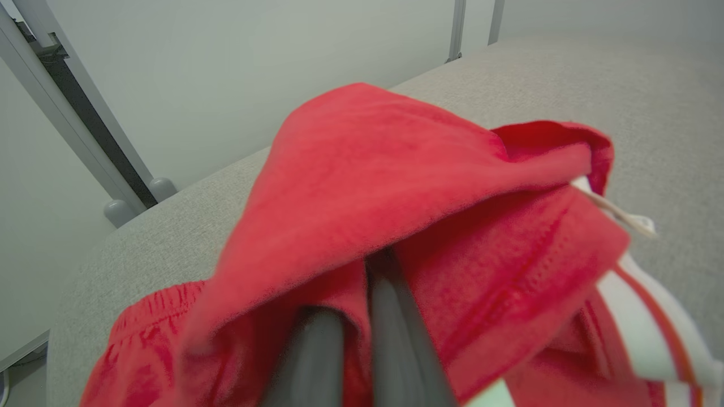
Question: Does the spot at pixel [83, 325] fall at a range of less than 0.09 m from the camera?
Answer: nope

Question: Which sits further from the lens, the spot at pixel [157, 83] or the spot at pixel [208, 134]?
Answer: the spot at pixel [208, 134]

Question: If I'm looking through this camera, how far away is the spot at pixel [160, 68]? No need to be exact.
Answer: about 0.45 m

